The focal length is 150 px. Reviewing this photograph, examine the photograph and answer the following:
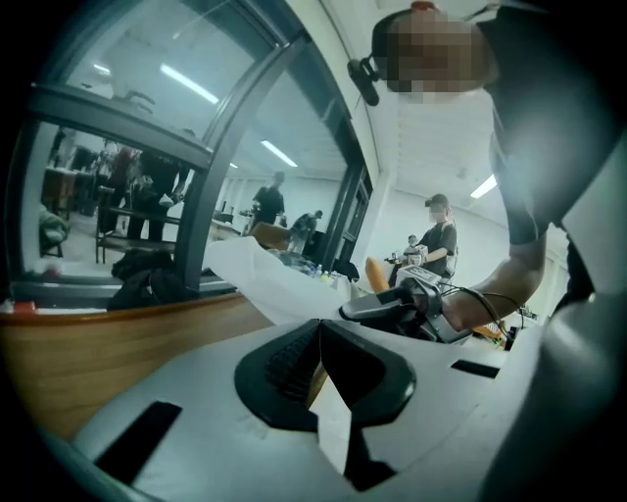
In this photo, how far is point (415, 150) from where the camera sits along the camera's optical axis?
202.6cm

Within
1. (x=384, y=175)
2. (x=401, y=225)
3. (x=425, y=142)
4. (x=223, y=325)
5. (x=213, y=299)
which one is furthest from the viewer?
(x=401, y=225)

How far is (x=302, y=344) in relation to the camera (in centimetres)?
8.2

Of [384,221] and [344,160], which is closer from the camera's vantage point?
[344,160]

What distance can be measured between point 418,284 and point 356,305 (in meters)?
0.115

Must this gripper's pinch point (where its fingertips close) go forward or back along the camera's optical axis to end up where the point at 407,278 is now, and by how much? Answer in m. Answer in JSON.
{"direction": "forward", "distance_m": 0.122}

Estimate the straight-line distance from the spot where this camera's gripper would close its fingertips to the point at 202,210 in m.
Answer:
0.645

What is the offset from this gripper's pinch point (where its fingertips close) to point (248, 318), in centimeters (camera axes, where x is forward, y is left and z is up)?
(17.8, 15.4, -9.6)

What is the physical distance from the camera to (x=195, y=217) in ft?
1.606

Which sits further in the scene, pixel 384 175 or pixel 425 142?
pixel 384 175

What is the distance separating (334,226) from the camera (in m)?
2.049

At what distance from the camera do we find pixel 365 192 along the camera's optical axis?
97.19 inches

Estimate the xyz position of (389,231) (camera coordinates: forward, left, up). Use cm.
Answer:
(332.3, -176.7, 42.3)

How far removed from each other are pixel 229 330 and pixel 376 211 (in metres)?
2.954

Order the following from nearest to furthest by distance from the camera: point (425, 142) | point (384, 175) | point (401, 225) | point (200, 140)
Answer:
point (200, 140), point (425, 142), point (384, 175), point (401, 225)

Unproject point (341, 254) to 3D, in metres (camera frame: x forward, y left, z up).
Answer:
(2.908, -0.512, -0.098)

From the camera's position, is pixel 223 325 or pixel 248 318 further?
pixel 248 318

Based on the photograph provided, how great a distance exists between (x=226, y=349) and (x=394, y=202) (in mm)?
4038

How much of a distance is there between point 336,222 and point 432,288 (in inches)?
74.83

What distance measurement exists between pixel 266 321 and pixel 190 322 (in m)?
0.157

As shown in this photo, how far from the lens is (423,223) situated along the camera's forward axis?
3.015m

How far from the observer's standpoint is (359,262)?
278.4 cm

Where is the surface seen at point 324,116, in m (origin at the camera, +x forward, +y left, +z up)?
(1.224, -0.094, 1.380)

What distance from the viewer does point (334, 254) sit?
6.859 feet

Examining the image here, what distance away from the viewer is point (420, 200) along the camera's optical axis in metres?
3.083

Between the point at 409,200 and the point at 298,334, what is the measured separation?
4.082m

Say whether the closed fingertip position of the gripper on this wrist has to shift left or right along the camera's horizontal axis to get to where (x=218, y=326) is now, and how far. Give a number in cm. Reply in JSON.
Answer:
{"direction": "left", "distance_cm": 18.9}
